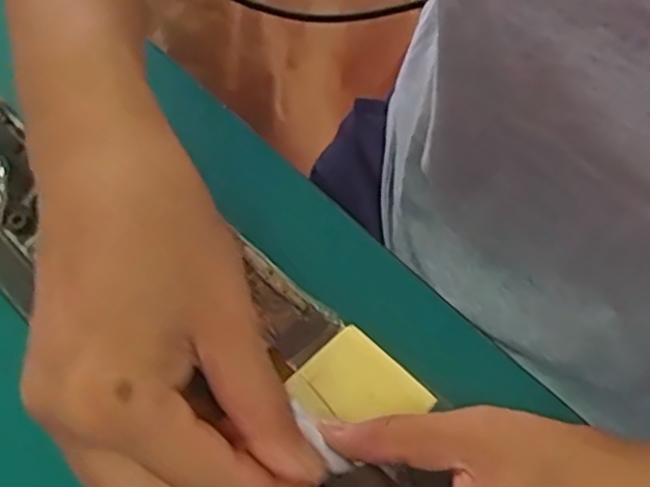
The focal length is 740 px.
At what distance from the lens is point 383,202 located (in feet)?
1.601

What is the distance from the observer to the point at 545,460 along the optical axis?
246mm

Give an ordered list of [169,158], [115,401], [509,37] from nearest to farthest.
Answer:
[115,401]
[169,158]
[509,37]

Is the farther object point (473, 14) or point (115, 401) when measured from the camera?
point (473, 14)

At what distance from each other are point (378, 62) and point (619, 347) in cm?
54.7

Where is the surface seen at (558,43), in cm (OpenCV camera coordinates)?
(7.4, -6.1, 24.1)

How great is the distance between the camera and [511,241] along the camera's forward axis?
0.367 m

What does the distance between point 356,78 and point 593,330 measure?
545mm

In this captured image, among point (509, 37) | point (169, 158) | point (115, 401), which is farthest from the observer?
point (509, 37)

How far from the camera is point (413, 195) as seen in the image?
1.425 ft

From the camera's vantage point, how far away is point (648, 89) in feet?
0.760

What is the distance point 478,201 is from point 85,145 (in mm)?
201

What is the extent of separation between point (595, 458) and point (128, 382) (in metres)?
0.159

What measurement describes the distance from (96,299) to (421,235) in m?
0.266

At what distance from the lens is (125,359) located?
199mm

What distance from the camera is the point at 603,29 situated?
0.755 feet

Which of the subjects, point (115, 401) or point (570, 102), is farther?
point (570, 102)

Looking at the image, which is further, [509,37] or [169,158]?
[509,37]

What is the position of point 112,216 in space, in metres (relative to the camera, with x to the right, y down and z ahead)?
(-0.060, -0.007, 0.214)

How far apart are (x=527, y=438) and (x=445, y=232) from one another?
0.182 m

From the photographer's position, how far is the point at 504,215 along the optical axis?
0.355m

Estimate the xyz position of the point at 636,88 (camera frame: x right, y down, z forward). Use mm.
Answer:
(97, -47, 234)

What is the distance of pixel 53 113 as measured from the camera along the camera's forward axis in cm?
23.2
